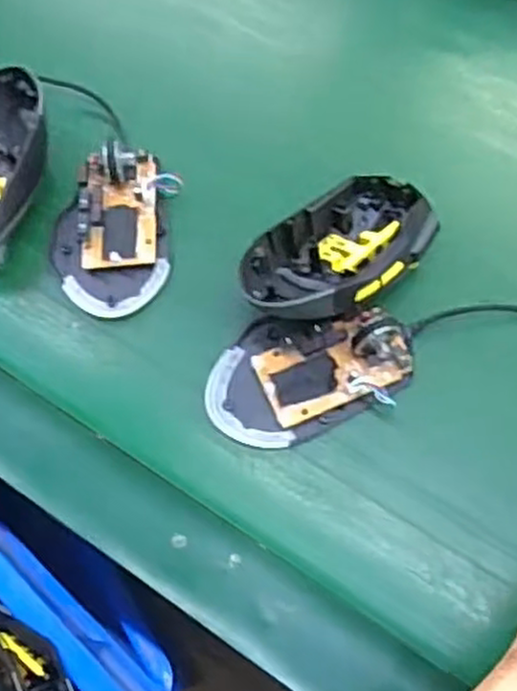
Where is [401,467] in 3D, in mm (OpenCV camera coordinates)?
(76, 66, 391)

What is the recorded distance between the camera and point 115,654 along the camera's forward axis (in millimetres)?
524

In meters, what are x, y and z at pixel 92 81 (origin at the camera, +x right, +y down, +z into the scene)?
(-0.110, -0.171, 0.498)

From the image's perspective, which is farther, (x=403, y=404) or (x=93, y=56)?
(x=93, y=56)

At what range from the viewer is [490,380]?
0.403 metres

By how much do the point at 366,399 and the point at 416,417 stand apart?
0.029 meters

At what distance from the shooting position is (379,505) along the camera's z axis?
384 mm

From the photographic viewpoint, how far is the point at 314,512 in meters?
0.384

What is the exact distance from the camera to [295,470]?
39.0cm

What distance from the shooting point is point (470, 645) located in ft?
1.141

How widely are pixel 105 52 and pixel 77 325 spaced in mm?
198

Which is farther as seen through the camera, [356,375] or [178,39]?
[178,39]

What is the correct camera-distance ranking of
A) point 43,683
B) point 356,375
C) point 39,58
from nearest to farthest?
point 356,375 → point 43,683 → point 39,58

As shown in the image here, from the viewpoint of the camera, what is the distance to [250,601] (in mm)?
362

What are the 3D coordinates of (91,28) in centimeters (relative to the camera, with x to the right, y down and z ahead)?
(-11.4, -21.2, 51.8)

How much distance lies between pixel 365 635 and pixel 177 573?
0.328 ft

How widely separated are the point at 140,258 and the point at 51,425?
4.37 inches

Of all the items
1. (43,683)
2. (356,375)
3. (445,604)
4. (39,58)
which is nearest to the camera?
(445,604)

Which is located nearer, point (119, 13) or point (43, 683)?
point (43, 683)

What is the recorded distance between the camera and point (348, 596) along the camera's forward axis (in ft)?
1.203

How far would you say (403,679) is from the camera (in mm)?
344

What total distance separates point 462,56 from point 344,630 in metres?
0.361

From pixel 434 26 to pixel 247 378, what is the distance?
26.9 centimetres
